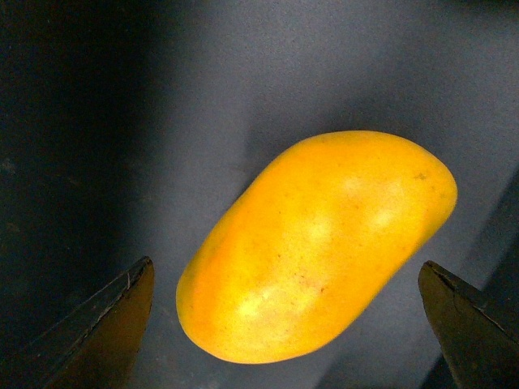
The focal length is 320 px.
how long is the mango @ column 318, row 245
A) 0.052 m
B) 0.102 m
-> B
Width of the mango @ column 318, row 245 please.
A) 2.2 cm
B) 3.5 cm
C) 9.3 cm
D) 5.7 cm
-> D
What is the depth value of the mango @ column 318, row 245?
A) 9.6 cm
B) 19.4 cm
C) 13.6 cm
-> A
